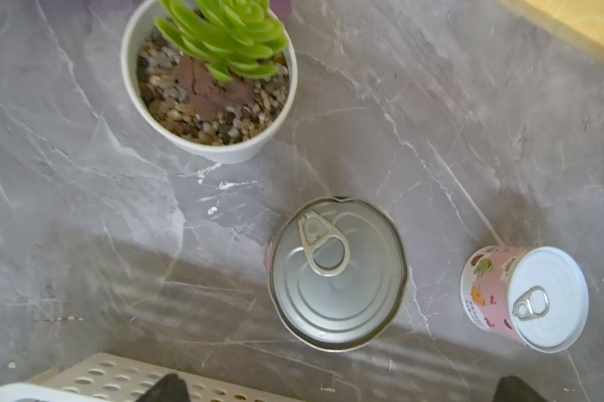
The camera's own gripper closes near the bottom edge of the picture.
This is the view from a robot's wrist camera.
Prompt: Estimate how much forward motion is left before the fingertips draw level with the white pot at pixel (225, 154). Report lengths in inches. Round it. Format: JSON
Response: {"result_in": 5}

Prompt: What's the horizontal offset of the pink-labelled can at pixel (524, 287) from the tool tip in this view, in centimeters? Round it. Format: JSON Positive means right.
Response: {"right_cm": 15}

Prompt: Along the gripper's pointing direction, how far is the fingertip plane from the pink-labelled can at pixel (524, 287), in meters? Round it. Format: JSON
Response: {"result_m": 0.13}

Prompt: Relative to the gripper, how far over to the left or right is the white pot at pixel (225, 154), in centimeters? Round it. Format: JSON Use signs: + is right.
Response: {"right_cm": -6}

